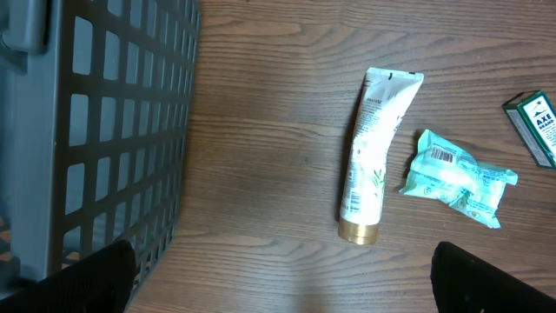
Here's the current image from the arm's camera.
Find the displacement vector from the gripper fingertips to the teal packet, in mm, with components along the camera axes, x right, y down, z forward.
(203, -8, 227)

